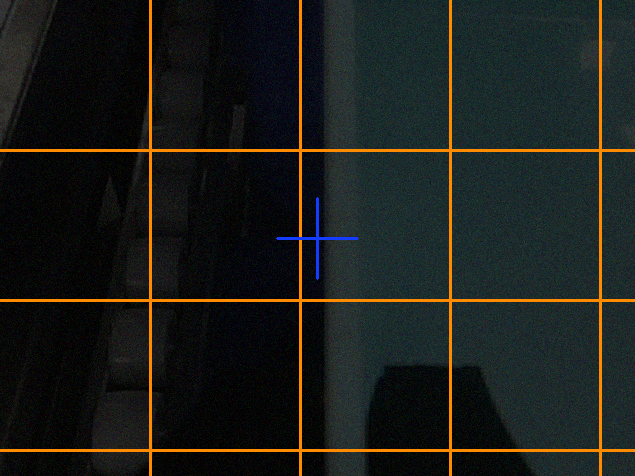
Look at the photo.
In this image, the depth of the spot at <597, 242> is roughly 0.218 m.
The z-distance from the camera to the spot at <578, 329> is 0.213 m.
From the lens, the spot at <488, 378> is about 0.212 m away.
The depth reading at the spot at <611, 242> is 0.218 m.
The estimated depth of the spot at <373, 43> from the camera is 0.236 m.
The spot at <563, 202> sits 0.221 m from the camera.
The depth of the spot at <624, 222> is 0.220 m.
